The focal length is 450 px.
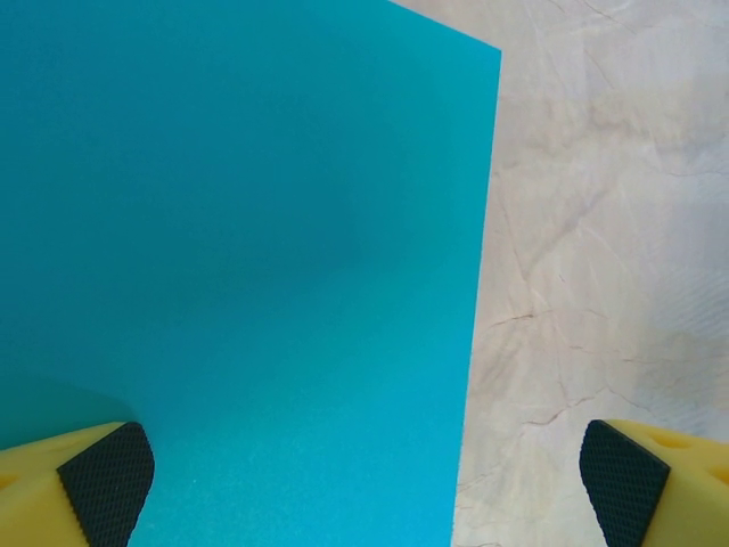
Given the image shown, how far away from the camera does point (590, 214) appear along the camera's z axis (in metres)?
0.186

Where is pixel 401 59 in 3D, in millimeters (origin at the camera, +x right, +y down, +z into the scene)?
(11, -56, 117)

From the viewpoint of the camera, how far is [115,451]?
81mm

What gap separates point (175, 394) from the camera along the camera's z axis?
0.096 m

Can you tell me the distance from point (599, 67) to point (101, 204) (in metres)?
0.183

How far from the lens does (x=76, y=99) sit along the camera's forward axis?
78 millimetres

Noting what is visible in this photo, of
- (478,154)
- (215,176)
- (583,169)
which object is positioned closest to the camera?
(215,176)

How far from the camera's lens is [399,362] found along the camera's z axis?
5.20 inches

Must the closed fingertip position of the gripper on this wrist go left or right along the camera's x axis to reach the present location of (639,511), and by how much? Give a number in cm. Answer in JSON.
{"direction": "right", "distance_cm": 4.6}

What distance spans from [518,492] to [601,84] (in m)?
0.170

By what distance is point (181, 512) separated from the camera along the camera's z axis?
100 mm

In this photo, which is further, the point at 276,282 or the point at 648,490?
the point at 276,282

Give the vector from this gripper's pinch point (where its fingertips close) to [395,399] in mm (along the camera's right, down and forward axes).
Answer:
(10, 2, 41)

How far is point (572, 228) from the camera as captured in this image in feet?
0.588

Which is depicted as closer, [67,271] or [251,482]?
[67,271]

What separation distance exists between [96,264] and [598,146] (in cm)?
18.5

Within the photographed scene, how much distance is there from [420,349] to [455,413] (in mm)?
31

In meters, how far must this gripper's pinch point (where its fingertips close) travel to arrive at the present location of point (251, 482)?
0.035

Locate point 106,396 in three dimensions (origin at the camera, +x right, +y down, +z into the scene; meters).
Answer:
(-0.050, 0.024, 0.088)

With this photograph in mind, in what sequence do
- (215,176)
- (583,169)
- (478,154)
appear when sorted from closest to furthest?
1. (215,176)
2. (478,154)
3. (583,169)

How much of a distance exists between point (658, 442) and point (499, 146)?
0.328 feet

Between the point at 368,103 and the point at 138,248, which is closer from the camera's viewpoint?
the point at 138,248

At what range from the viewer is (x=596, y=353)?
0.207m

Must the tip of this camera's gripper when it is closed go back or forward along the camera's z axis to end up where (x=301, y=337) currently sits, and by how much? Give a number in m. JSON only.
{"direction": "forward", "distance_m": 0.019}

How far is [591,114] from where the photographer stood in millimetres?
176

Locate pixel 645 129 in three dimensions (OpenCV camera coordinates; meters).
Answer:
(0.132, -0.067, 0.204)

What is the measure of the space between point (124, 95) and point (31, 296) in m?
0.040
